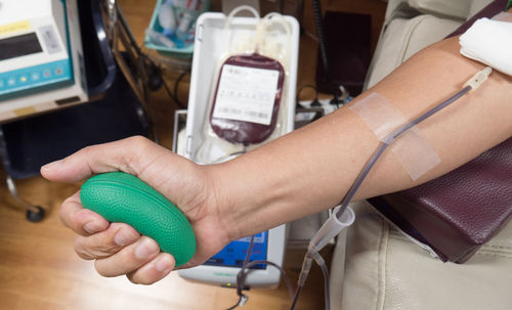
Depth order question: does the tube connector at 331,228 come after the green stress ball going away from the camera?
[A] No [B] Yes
B

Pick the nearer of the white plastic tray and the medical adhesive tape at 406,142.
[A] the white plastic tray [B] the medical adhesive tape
B

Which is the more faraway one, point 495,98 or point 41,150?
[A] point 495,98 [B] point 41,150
B

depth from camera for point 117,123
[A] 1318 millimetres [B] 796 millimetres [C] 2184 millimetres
B

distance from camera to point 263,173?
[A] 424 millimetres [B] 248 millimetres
A

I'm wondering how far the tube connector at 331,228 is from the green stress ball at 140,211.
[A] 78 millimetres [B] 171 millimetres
B

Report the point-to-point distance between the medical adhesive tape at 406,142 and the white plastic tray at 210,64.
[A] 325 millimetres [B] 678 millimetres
A

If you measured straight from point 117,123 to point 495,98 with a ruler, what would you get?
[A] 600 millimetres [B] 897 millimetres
A

